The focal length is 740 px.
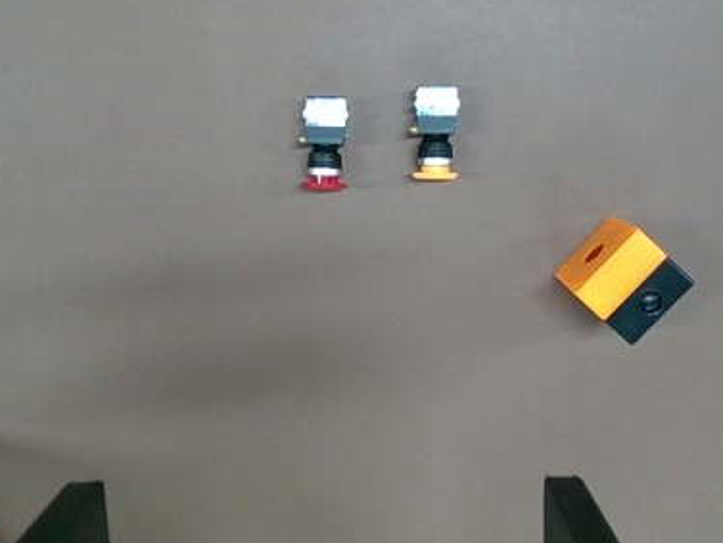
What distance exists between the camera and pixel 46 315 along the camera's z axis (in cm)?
67.1

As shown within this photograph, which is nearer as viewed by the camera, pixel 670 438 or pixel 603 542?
pixel 603 542

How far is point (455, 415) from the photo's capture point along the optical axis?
684mm

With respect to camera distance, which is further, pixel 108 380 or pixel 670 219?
pixel 108 380

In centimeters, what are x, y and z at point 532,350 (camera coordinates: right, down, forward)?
(15.3, 7.0, 67.0)

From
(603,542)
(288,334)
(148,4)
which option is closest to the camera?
(603,542)

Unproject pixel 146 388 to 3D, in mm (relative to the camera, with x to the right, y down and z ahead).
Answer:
(-194, 105, 684)

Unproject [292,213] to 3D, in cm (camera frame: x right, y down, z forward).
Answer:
(-6.0, -5.1, 64.7)

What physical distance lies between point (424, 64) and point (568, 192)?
0.167m

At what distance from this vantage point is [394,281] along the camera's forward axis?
0.658 m

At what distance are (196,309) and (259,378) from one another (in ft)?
0.277

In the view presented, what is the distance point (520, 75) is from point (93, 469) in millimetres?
524

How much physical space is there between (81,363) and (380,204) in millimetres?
306

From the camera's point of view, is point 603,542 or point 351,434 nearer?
point 603,542

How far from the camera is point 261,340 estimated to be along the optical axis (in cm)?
67.2

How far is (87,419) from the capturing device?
69.1 cm

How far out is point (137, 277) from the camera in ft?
2.170

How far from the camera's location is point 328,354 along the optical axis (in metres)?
0.674

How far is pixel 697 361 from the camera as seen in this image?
669 millimetres

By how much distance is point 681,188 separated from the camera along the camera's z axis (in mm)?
635

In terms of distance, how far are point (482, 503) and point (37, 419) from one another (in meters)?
0.417

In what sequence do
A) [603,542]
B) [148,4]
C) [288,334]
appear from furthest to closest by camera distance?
[288,334] → [148,4] → [603,542]

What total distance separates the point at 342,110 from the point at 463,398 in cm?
28.0
